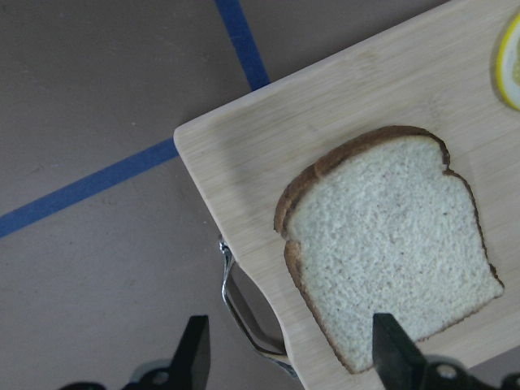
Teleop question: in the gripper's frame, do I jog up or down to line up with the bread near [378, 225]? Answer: up
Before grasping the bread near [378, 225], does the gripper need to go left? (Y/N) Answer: N
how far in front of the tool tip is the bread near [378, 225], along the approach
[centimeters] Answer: 4.0 centimeters
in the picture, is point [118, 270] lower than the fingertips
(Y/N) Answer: N
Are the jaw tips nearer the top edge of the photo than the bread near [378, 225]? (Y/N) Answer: N
